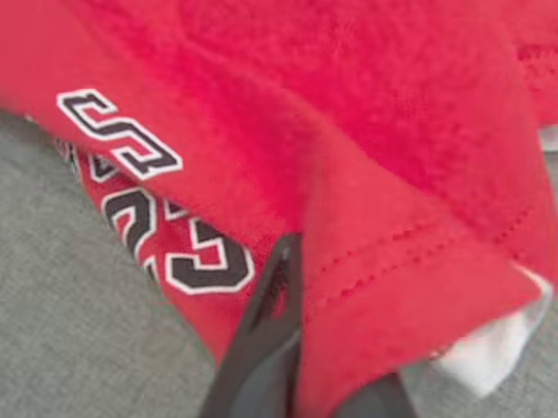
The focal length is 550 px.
[request] Camera distance of the surface at (493, 405)?
[reply] approx. 13.6 centimetres
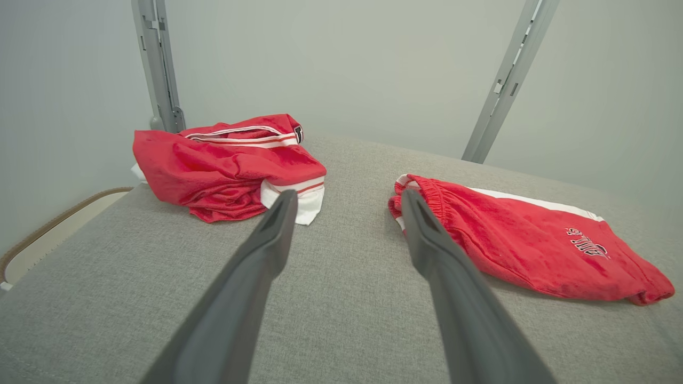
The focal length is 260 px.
[request] Camera distance of the surface at (547, 56)?
[reply] approx. 66.7 centimetres
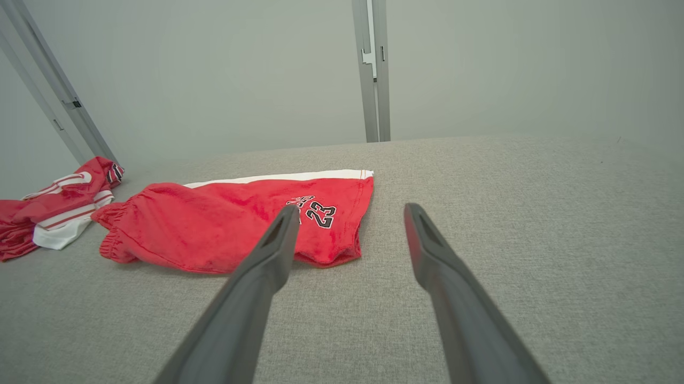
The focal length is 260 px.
[request] Camera distance of the surface at (330, 29)?
[reply] approx. 67.4 centimetres
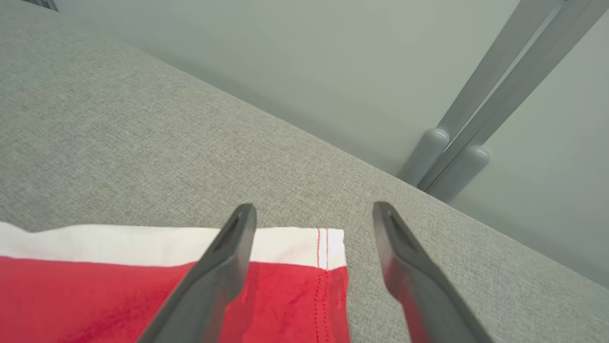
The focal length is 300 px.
[request] Camera distance of the surface at (414, 208)?
[reply] approx. 22.8 centimetres
